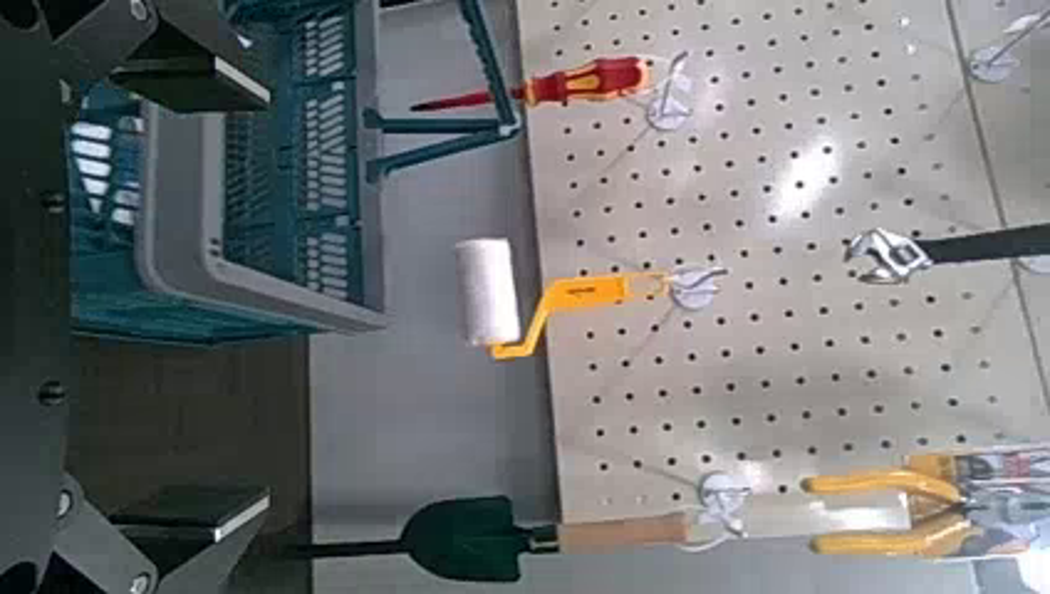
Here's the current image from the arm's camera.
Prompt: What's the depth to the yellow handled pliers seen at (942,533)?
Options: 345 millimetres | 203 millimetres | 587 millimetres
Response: 345 millimetres

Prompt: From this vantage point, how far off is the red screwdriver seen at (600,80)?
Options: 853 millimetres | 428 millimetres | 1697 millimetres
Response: 428 millimetres

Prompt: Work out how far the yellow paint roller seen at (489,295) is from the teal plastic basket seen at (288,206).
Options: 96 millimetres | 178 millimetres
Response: 178 millimetres

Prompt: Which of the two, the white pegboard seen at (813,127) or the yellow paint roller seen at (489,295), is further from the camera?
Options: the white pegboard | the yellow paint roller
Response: the white pegboard

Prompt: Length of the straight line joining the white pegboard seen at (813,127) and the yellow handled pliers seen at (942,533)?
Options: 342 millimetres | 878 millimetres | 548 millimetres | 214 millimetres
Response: 342 millimetres

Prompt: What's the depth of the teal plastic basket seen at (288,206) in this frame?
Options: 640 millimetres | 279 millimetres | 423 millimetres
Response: 423 millimetres

